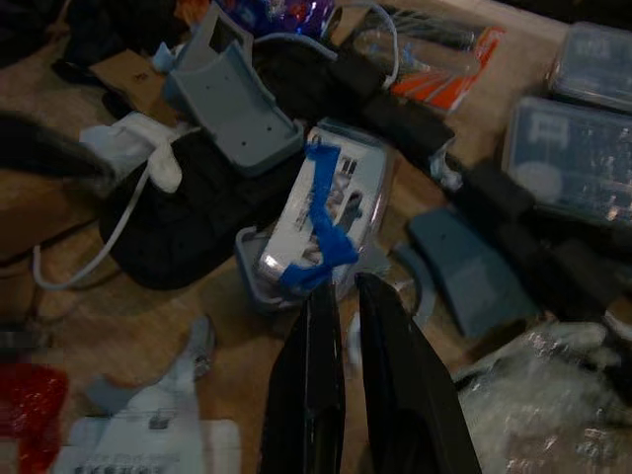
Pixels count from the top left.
Is the blue strip less than 35cm away from where the picture was taken? Write 1 for yes and 0 for no. Answer: 1
